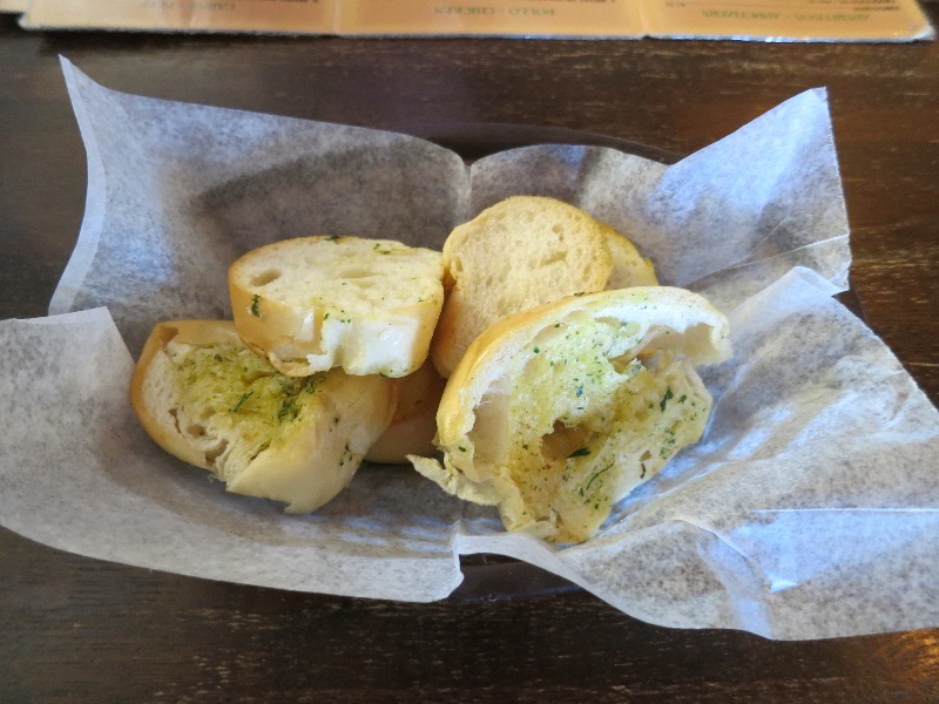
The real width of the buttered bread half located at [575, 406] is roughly 61 millimetres.
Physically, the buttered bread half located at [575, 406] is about 95 millimetres in length.
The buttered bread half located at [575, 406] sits 273 millimetres from the camera.
